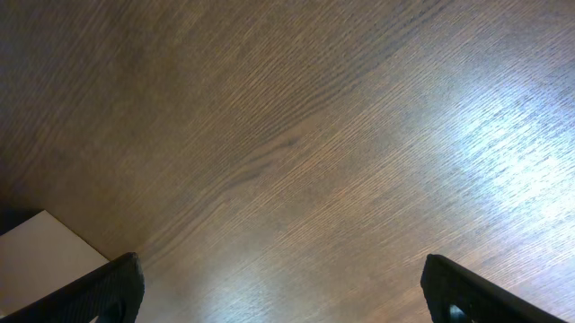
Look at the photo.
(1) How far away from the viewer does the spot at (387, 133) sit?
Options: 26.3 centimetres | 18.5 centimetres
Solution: 26.3 centimetres
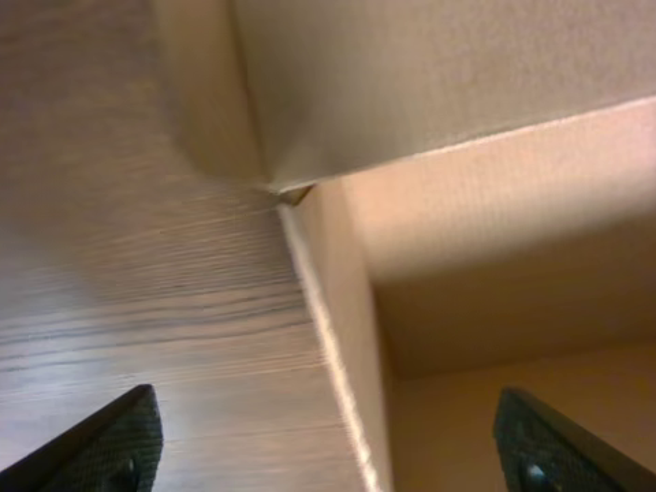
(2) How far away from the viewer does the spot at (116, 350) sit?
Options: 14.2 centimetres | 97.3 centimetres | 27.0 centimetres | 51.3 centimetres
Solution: 27.0 centimetres
